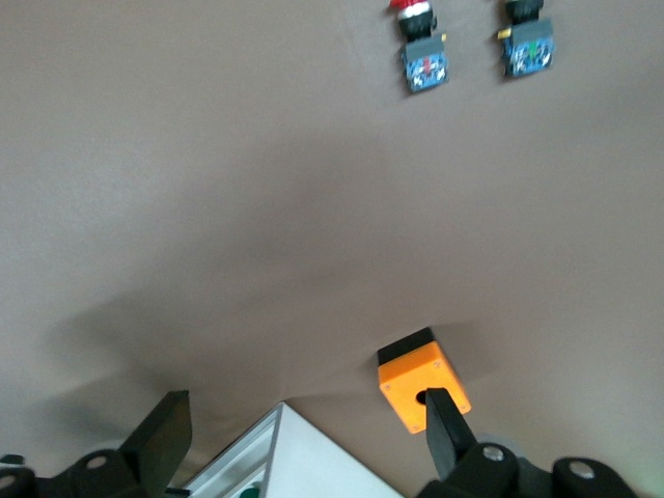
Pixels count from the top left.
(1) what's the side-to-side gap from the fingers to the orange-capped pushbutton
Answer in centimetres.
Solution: right 9.6 centimetres
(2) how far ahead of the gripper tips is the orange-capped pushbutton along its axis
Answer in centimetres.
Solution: 24.6 centimetres
